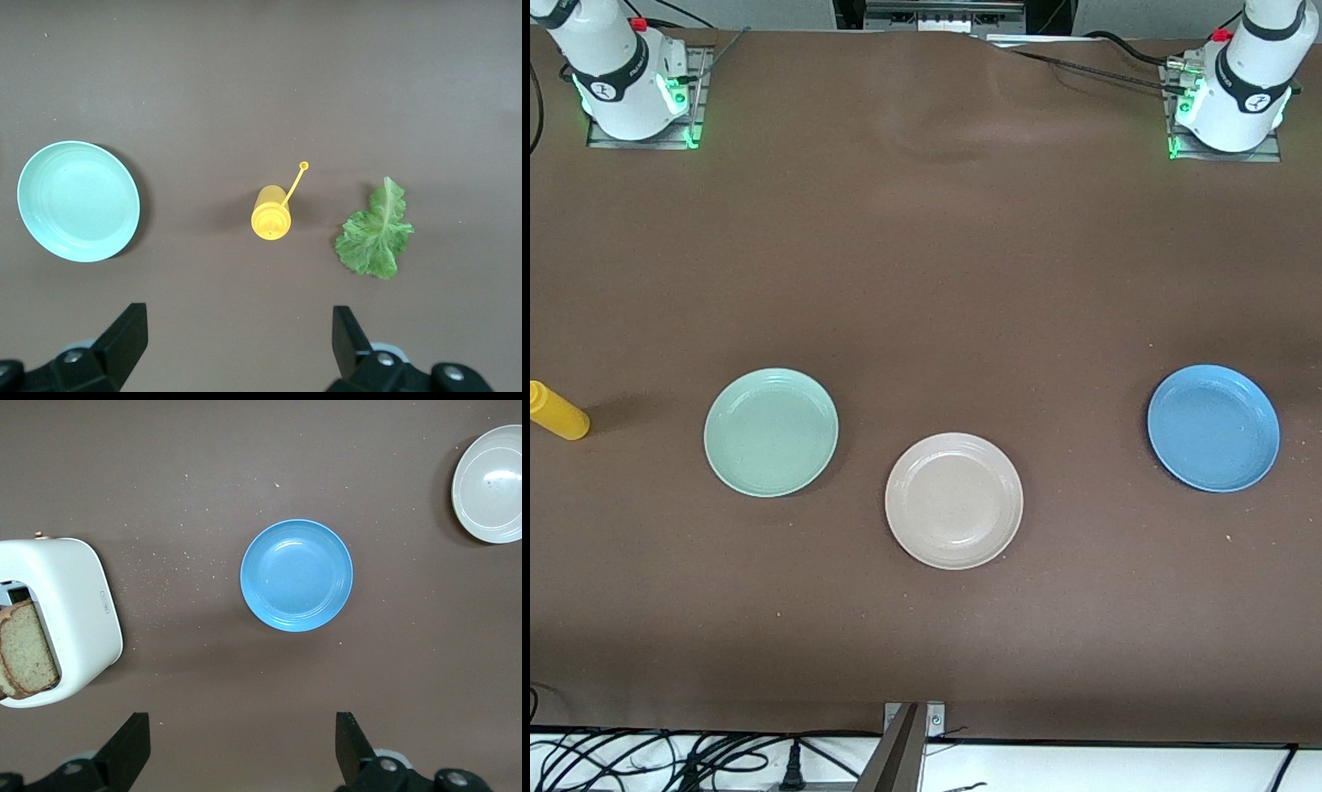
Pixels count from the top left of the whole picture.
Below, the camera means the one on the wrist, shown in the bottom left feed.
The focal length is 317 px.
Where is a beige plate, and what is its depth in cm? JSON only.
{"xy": [492, 484], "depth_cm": 56.1}
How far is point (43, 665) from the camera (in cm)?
39.8
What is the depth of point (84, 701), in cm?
59.0
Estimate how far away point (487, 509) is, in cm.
56.8
